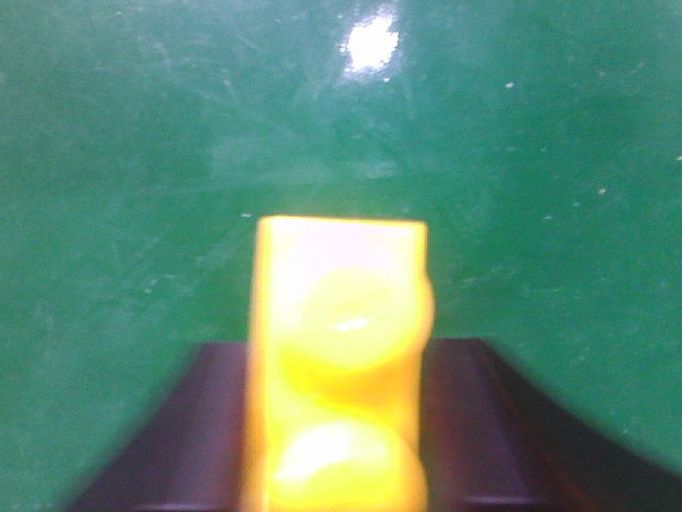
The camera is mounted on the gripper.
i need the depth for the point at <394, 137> Approximately 15.5cm.
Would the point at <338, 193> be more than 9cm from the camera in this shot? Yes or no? Yes.
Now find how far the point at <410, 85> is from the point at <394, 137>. Approximately 1.6cm.
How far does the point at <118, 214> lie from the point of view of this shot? Approximately 15.0cm.
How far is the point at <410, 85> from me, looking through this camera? Approximately 15.6cm.
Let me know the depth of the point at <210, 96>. Approximately 15.2cm.
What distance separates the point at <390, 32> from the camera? Approximately 15.4cm.
